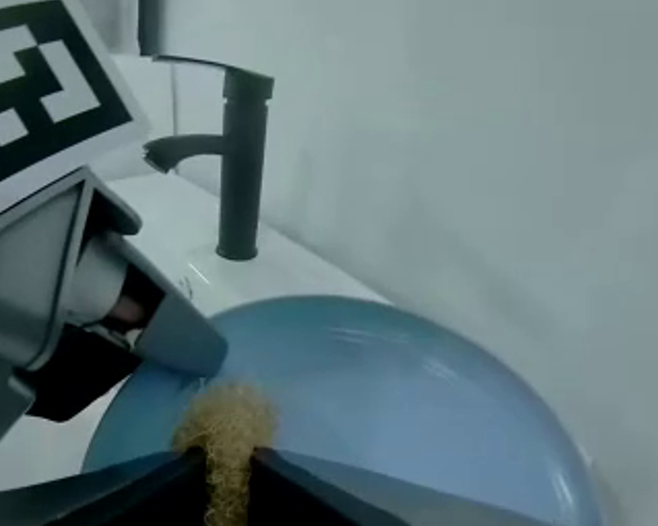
Between the blue plate at (388, 409) and the point at (395, 149), the one that comes first in depth is the blue plate at (388, 409).
The camera sees the point at (359, 392) at a depth of 7.6in.
The point at (331, 434) lies at roughly 6.7in from the camera.
Straight-line distance, the point at (357, 256) to the blue plate at (388, 409): 7.0in.
Between the point at (287, 458) and the point at (225, 75), the one more in the foreground is the point at (287, 458).
Looking through the camera, the point at (213, 494) is about 2.7in away.
The range from the camera to the point at (357, 256) is 13.3in.
